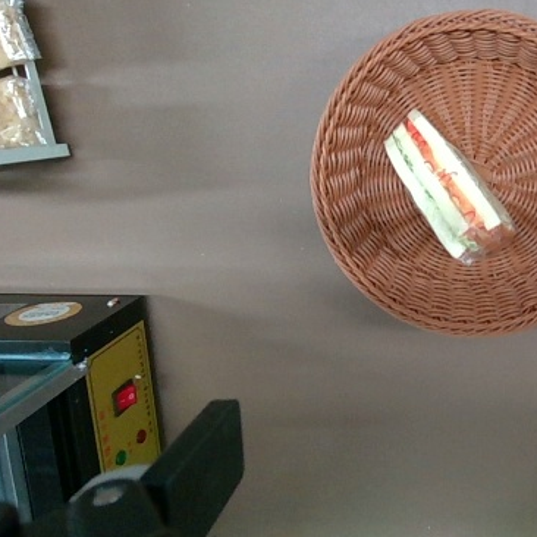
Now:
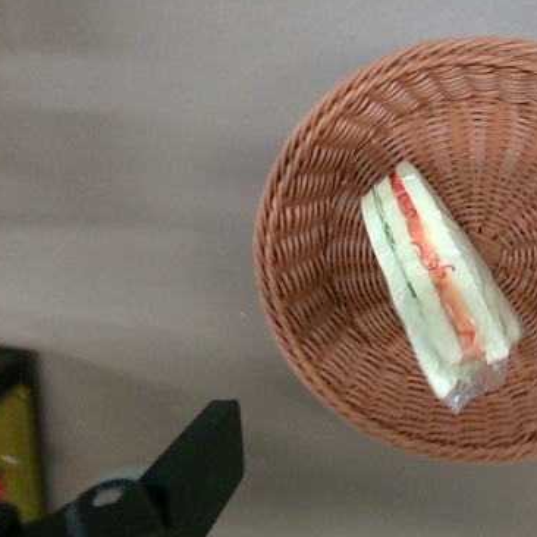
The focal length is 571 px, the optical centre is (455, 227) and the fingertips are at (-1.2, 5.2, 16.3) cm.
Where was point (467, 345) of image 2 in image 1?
[471, 221]
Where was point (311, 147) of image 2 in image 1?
[346, 104]
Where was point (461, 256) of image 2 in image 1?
[461, 165]
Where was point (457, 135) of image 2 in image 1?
[449, 88]
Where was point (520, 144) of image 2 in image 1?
[496, 89]
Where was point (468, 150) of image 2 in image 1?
[459, 97]
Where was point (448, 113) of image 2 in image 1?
[441, 73]
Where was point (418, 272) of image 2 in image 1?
[431, 180]
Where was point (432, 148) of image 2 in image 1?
[432, 100]
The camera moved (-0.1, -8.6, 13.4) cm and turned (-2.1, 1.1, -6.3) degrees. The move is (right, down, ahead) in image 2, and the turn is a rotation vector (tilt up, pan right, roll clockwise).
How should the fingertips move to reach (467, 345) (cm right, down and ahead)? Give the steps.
Match in image 1: (471, 221)
Lens distortion: small
Corrected for the turn = (471, 221) rotated by (2.1, -1.1, 6.3) degrees = (462, 201)
Parallax in y = 201 - 345 = -144 px
Pixels from centre = 201 - 227 = -26 px
Depth = (focal length * move down - pixels from centre * move ahead) / parallax = (571 * (-8.6) - (-26) * 13.4) / (-144) = (-4910.6 - (-348.4)) / (-144) = -4562.2 / (-144) = 31.7 cm
Right of the camera = (x - centre x) * depth / focal length = (467 - 455) * 31.7 / 571 = 0.7 cm
Down from the camera = (y - centre y) * depth / focal length = (345 - 227) * 31.7 / 571 = 6.6 cm
From the fingertips = (right, down, depth) - fingertips = (0.7, 6.6, 31.7) - (-1.2, 5.2, 16.3) = (1.9, 1.4, 15.4) cm
Would the fingertips close on that exact spot? no
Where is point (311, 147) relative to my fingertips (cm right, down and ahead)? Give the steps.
Match in image 1: (346, 104)
Lens distortion: small
Corrected for the turn = (346, 104) rotated by (2.1, -1.1, 6.3) degrees = (349, 69)
Parallax in y = 69 - 147 = -78 px
Pixels from centre = 69 - 227 = -158 px
Depth = (focal length * move down - pixels from centre * move ahead) / parallax = (571 * (-8.6) - (-158) * 13.4) / (-78) = (-4910.6 - (-2117.2)) / (-78) = -2793.4 / (-78) = 35.8 cm
Right of the camera = (x - centre x) * depth / focal length = (311 - 455) * 35.8 / 571 = -9.0 cm
Down from the camera = (y - centre y) * depth / focal length = (147 - 227) * 35.8 / 571 = -5.0 cm
From the fingertips = (right, down, depth) - fingertips = (-9.0, -5.0, 35.8) - (-1.2, 5.2, 16.3) = (-7.8, -10.2, 19.5) cm
Would the fingertips close on that exact spot? no
